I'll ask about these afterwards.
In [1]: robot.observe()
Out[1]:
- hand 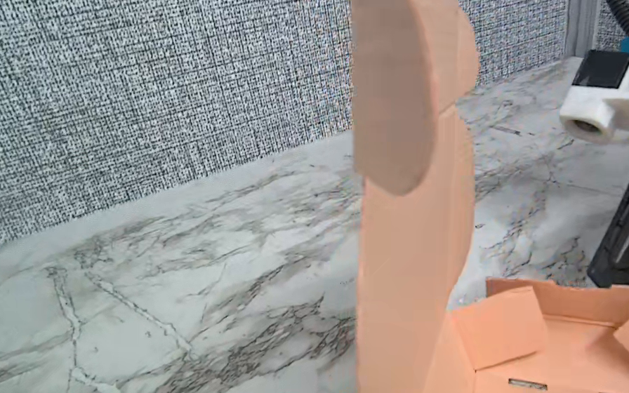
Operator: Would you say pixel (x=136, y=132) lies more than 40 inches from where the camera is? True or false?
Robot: false
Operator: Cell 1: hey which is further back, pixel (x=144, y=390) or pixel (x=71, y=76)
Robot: pixel (x=71, y=76)
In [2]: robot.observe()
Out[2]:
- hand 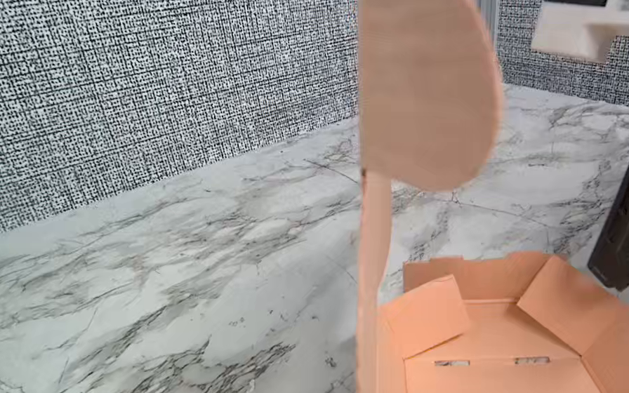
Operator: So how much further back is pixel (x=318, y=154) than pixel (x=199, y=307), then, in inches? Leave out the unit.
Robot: 9.0
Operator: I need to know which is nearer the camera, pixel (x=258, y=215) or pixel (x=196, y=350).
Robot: pixel (x=196, y=350)
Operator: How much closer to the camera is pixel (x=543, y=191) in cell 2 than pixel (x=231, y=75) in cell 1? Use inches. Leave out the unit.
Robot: 7.2
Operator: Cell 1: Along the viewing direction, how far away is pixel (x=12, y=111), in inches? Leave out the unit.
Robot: 20.3
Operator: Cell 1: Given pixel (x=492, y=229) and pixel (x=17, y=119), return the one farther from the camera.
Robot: pixel (x=17, y=119)
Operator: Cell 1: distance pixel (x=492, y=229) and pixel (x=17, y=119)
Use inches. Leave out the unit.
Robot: 18.8
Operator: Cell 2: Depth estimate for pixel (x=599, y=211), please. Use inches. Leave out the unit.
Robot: 14.7
